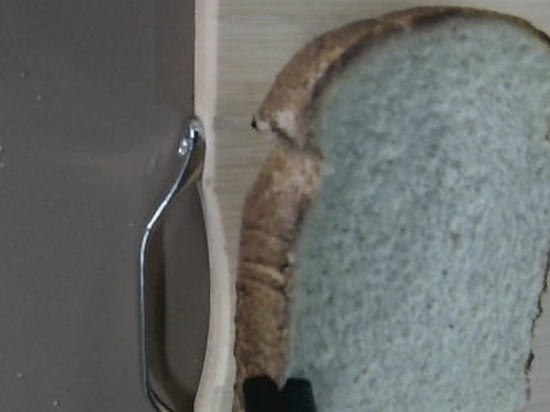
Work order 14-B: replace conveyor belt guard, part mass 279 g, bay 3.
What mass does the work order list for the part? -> 279 g
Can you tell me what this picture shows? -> A close-up from above of a slice of bread with a brown crust on a light wooden-looking board, beside a grey-brown surface and a curved metal handle.
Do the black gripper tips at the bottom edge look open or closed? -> Closed, or nearly so
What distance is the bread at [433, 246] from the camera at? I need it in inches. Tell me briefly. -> About 7 inches from the camera.
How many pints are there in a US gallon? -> There are 8 US pints in a US gallon.
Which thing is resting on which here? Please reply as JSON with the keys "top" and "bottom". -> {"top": "bread", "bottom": "light wooden-looking board"}
